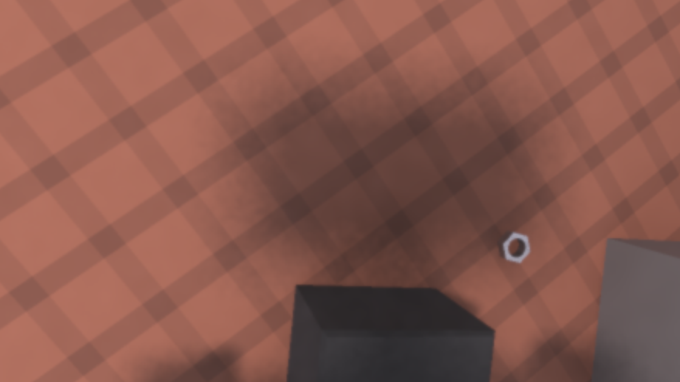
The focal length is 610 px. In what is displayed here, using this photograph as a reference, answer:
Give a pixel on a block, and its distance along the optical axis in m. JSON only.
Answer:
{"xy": [384, 370], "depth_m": 0.158}

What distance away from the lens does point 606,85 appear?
21.7cm

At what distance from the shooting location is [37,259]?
18.4cm

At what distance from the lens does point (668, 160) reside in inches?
8.90

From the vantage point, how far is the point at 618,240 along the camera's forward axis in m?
0.218

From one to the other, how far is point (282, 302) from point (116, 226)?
5.5cm

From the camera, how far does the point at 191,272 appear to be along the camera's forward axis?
193mm

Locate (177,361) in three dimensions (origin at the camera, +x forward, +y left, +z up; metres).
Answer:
(0.195, 0.049, -0.052)

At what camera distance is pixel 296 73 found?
193mm

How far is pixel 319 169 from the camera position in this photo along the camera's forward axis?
198 mm

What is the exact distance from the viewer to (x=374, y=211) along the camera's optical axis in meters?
0.203

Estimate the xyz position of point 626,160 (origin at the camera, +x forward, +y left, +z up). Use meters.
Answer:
(0.222, -0.108, 0.012)

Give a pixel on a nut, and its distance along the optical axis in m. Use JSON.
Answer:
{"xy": [521, 249], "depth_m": 0.214}
